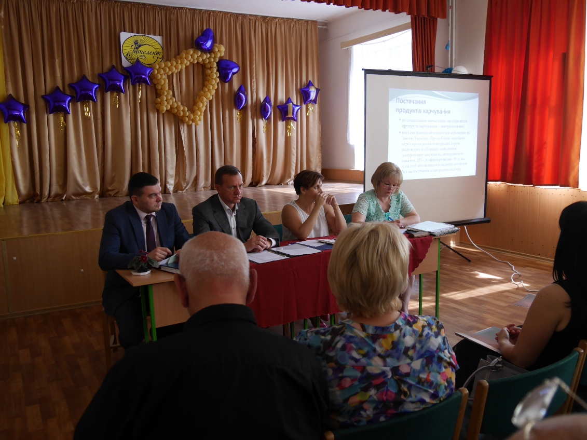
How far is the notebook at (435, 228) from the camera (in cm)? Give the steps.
Edge pixels: (409, 225), (457, 231)
Real size ≈ 37.0 cm
Size in the image = √((457 − 409)² + (231 − 225)²) = 48 px
Focal length ≈ 510 px
Depth = focal length × real size / size in the image = 510 × 37.0 / 48 = 393.1 cm
